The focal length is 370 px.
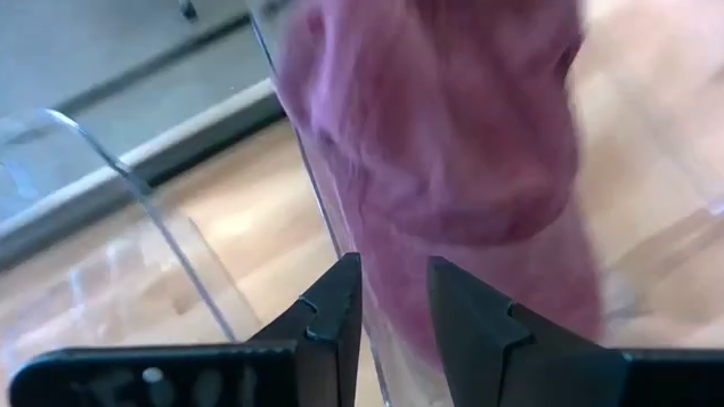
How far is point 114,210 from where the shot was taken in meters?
0.29

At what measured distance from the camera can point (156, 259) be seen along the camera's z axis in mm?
281

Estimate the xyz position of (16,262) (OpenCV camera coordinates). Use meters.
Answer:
(-0.270, 0.046, 0.287)

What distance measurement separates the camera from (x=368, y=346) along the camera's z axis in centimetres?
24.3

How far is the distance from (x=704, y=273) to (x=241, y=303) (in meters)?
0.32

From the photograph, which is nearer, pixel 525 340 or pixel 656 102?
pixel 525 340

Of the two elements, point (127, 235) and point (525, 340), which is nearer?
point (525, 340)

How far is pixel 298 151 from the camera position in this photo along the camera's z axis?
30.1 cm

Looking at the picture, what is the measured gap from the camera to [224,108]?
316 millimetres

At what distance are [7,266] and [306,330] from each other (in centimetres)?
34.8

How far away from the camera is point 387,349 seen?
0.24 meters

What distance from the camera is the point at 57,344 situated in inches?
10.44

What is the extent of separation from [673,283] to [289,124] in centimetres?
30.1

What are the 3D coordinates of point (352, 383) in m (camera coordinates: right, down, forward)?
(-0.002, 0.043, 0.087)

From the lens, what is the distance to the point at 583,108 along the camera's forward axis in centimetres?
29.1

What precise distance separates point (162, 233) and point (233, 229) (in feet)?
0.19

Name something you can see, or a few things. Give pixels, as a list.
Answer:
- maroon hat (454, 146)

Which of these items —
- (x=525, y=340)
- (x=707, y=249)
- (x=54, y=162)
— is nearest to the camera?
(x=525, y=340)
